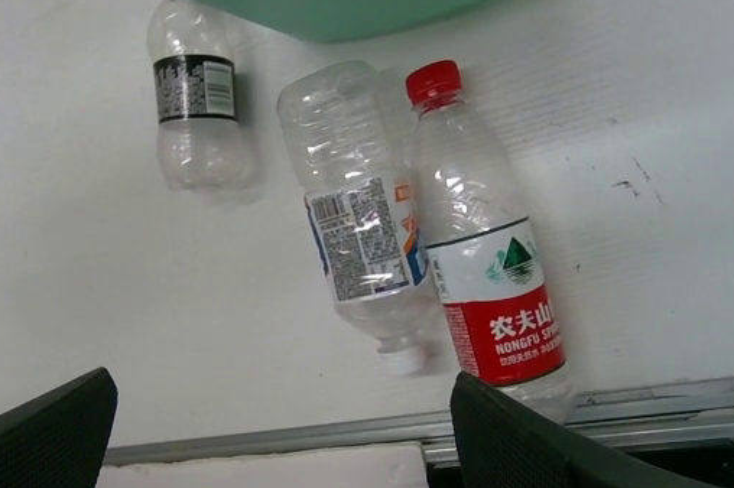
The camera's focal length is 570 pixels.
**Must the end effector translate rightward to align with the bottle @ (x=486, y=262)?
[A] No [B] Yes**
[B]

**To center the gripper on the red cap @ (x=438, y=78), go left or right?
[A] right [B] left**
[A]

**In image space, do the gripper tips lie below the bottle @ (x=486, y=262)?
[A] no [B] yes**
[B]

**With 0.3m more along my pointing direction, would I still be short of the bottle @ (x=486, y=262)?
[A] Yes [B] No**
[B]

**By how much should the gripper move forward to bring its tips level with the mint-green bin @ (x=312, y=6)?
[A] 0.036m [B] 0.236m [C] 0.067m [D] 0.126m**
[B]

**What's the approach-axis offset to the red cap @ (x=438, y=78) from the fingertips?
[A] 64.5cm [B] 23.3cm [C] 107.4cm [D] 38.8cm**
[B]

